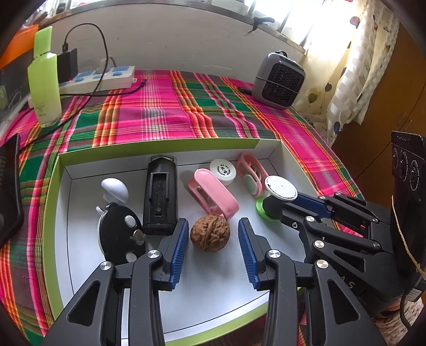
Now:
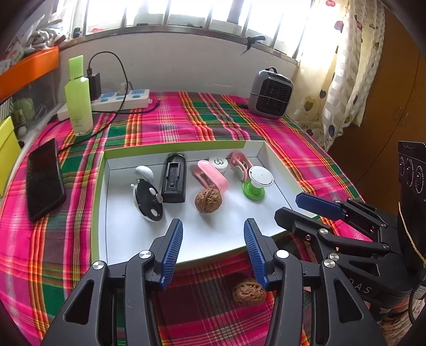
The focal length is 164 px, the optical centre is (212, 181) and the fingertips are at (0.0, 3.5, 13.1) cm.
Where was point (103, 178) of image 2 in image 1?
[59, 195]
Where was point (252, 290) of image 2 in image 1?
out of view
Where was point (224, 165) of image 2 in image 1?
[231, 176]
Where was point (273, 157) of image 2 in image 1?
[291, 163]
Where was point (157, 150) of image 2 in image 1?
[136, 151]
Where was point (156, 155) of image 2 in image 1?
[134, 158]
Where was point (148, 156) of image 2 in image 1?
[122, 159]
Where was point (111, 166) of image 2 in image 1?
[72, 174]
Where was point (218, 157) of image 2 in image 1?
[222, 161]
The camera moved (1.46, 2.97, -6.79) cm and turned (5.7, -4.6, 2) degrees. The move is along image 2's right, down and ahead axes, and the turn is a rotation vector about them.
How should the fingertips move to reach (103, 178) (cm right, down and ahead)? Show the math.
In image 1: (59, 195)
Lens distortion: too large to triangulate
Depth: about 16.3 cm
Right of the camera: about -12.9 cm
Down from the camera: about -0.3 cm
Offset = (right, down, depth) - fingertips = (-12.9, -0.3, 16.3) - (0.0, 3.5, 13.1) = (-12.9, -3.8, 3.2) cm
Between the fingers? no
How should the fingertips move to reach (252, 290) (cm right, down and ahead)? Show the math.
In image 1: out of view, so can't triangulate
Depth: about 11.3 cm
Right of the camera: about 3.3 cm
Down from the camera: about 9.2 cm
Offset = (right, down, depth) - fingertips = (3.3, 9.2, 11.3) - (0.0, 3.5, 13.1) = (3.3, 5.7, -1.8) cm
Between the fingers? no
